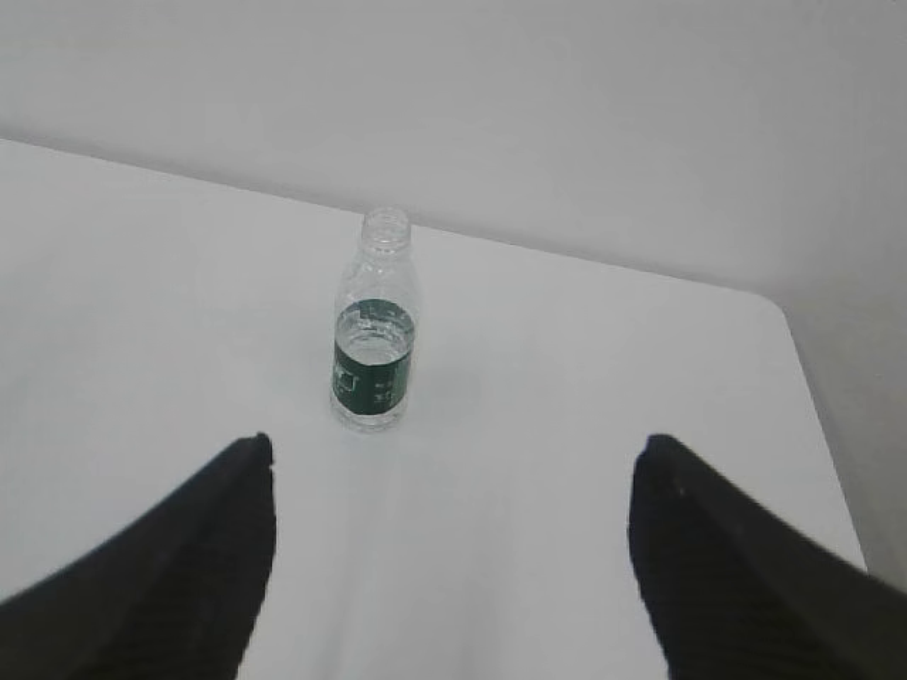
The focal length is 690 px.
1. Teleop check — nudging the hand 17 in forward, would it still be short of the bottle at (376, 326)? (yes/no)
No.
2. How far do I shift left or right to line up with the bottle at (376, 326) (inches)?
Left 1.7 in.
